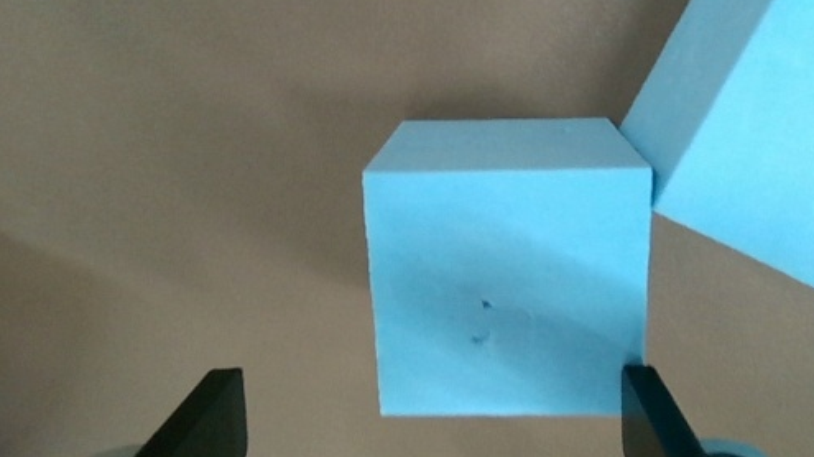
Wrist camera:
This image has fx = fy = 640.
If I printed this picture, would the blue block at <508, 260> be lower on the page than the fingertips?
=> No.
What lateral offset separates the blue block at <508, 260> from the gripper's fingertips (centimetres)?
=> Right: 1.8 centimetres.
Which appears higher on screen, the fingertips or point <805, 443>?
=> The fingertips.
